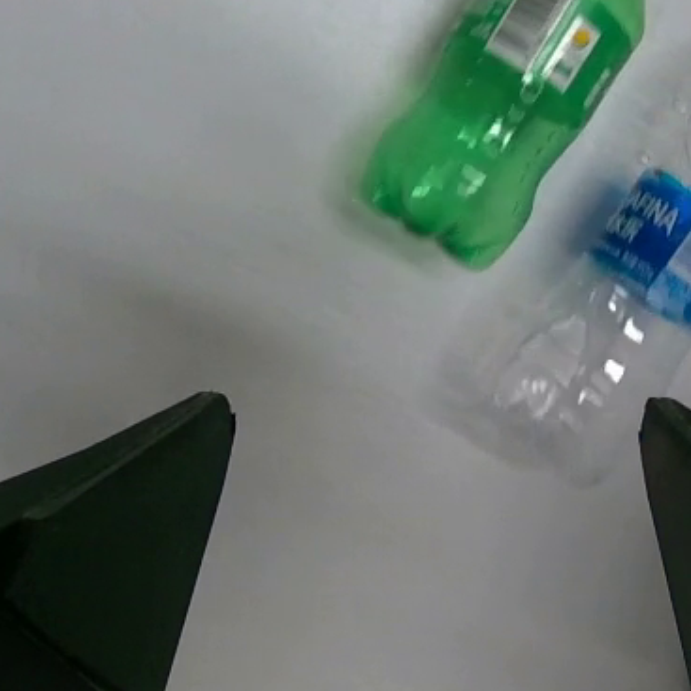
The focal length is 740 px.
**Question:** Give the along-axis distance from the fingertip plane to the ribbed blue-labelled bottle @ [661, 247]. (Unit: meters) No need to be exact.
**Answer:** around 0.12 m

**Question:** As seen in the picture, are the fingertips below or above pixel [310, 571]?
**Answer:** above

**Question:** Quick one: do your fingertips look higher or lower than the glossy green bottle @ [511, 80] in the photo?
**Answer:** lower

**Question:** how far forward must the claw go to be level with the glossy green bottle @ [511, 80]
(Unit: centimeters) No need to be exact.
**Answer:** around 13 cm

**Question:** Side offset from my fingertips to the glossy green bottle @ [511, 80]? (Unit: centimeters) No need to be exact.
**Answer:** 2 cm right

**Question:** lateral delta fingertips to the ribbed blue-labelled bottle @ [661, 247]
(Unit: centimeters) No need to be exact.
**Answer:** 8 cm right

